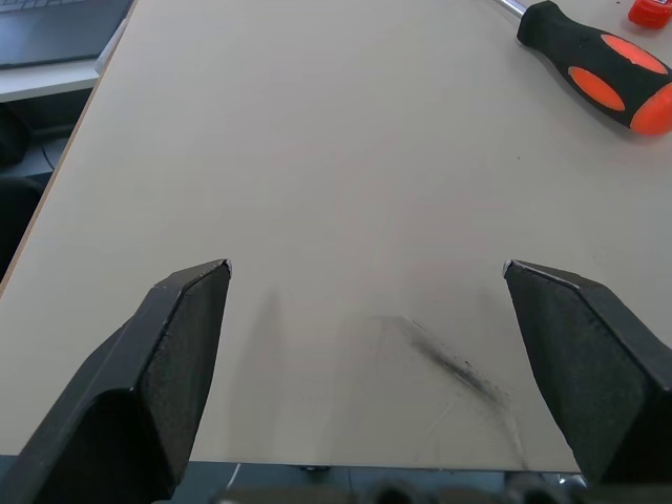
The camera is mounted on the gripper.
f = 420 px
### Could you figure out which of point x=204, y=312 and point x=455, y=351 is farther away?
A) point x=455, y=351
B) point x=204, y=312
A) point x=455, y=351

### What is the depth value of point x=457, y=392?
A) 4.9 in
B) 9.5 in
A) 4.9 in

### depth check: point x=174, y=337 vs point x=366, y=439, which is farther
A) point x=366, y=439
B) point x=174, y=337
A) point x=366, y=439

